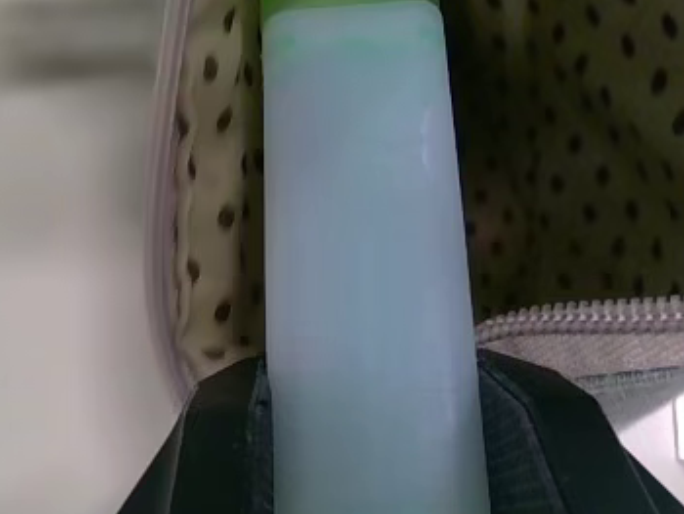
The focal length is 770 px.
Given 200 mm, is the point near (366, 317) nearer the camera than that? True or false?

true

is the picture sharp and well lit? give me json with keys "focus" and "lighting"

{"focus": "a bit soft overall, with the left background quite blurry", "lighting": "dim inside the pouch, brighter on the pale surface at the left"}

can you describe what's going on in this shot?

a dark two-fingered gripper is holding a long, pale, translucent object with a green end, right at the opening of a zippered pouch. the pouch has a light lining with dark spots, and its zipper is open. a blurry whitish surface shows on the left.

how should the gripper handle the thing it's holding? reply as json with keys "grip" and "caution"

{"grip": "hold it by both long sides with gentle, even pressure", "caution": "lift it clear of the zipper edge so it doesn't snag"}

